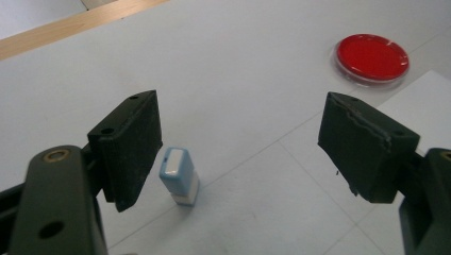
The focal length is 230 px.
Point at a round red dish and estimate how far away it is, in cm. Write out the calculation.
Location: (373, 58)
Endpoints: (336, 49), (407, 66)
Span in pixels = √((407 - 336)² + (66 - 49)²) = 73 px
Physical span ≈ 7.7 cm
Distance = focal length · physical span / span in pixels = 230 · 7.7 / 73 = 24.3 cm
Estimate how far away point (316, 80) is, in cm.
26.2
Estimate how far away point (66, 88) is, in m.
0.265
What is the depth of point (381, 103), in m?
0.241
